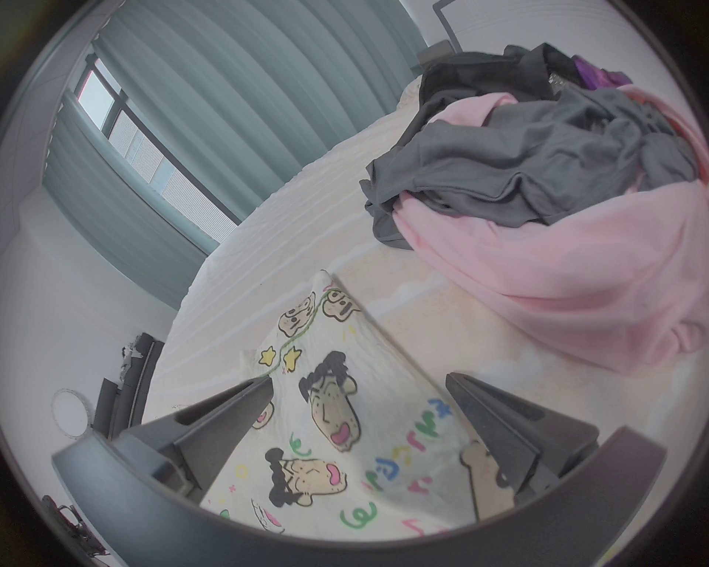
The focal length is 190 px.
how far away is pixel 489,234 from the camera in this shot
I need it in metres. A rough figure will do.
I'd estimate 0.10 m.
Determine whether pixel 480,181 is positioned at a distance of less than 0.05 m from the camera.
No
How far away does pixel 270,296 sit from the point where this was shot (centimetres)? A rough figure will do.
Somewhere near 26 cm.
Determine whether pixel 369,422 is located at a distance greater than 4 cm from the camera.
Yes
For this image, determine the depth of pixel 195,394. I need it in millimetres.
The depth is 234 mm.
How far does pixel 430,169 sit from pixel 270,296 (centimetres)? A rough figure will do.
It's about 24 cm.
